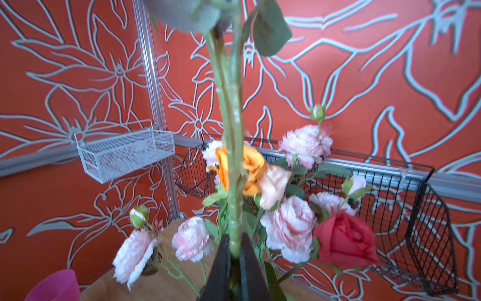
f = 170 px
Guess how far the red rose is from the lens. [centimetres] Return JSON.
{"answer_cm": 16.3}
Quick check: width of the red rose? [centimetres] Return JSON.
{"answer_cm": 5.3}
